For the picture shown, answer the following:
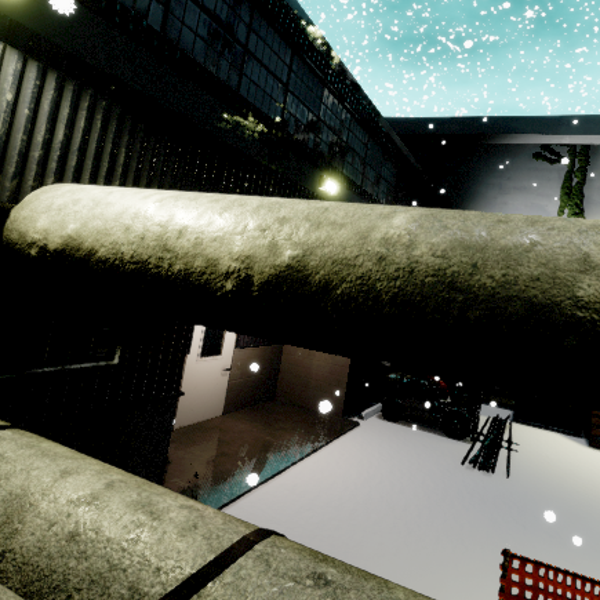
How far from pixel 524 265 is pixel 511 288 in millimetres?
139

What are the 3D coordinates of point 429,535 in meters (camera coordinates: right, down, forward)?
(1.89, 3.31, 6.53)

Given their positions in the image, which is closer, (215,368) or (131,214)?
(131,214)

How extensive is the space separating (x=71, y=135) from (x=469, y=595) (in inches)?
258

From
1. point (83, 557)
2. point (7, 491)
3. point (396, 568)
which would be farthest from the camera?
point (396, 568)

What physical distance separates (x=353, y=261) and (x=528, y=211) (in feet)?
52.9

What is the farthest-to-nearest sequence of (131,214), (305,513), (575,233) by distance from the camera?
(305,513) → (131,214) → (575,233)

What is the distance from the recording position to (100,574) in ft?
8.33

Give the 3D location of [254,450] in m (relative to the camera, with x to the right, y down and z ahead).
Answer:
(-0.78, 2.74, 8.82)

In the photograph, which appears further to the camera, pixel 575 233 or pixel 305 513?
pixel 305 513

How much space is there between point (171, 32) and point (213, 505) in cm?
621

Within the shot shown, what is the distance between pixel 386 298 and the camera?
7.94 ft

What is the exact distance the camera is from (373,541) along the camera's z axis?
6266 mm

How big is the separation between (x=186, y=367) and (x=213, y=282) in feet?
22.1

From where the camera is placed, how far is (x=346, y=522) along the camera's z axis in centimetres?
670

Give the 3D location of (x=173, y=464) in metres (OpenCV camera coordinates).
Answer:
(-1.99, 2.60, 7.87)

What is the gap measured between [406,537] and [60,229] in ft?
19.1

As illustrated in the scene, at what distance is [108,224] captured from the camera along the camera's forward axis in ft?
11.5

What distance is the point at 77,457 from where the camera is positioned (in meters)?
3.44

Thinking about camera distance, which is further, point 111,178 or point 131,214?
point 111,178

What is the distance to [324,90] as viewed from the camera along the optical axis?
8.51m

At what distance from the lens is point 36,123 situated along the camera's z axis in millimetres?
4082

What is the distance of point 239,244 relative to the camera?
292cm
